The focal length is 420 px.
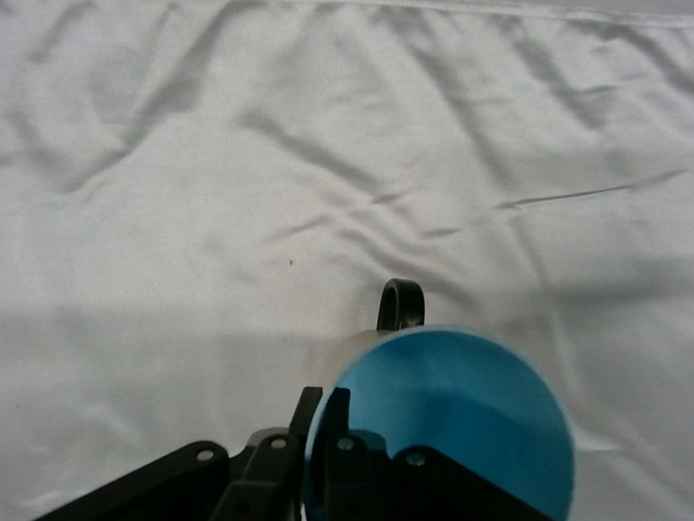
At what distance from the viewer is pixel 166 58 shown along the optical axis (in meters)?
0.291

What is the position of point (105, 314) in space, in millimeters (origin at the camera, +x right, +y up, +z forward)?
(-168, -34, 286)

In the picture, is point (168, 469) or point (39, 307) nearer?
point (168, 469)

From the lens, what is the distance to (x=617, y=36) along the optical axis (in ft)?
1.068

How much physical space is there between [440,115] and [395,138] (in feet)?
0.128

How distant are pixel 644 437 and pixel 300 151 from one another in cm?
34.4

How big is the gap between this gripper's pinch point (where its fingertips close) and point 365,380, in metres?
0.026

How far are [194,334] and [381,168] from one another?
0.582ft

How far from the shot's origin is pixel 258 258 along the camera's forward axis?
0.975 feet

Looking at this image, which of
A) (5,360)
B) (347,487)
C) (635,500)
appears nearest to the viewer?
(347,487)

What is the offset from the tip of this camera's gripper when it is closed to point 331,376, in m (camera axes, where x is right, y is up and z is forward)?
(-0.003, -0.013, 0.122)

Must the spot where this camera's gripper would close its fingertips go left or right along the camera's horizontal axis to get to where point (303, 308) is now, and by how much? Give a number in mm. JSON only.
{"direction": "left", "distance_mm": 23}

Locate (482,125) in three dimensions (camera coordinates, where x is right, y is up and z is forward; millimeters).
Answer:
(99, 105, 314)

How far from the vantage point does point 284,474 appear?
100 mm

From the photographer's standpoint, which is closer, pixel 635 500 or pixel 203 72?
pixel 203 72

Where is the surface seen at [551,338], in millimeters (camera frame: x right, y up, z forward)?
(154, -56, 319)

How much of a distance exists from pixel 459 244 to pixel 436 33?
15.9cm

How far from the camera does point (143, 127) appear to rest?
28.9cm

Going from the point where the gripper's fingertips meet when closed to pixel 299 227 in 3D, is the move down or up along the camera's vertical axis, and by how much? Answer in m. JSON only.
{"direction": "up", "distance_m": 0.089}

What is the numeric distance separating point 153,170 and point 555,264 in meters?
0.302

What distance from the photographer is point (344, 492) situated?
0.090 meters

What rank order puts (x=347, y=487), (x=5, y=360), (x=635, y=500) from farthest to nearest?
1. (x=635, y=500)
2. (x=5, y=360)
3. (x=347, y=487)

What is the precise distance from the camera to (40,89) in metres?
0.283

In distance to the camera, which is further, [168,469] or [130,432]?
[130,432]

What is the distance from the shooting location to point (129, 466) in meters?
0.287

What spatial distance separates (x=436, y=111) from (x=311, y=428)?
10.12 inches

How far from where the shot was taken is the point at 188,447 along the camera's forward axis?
0.374 feet
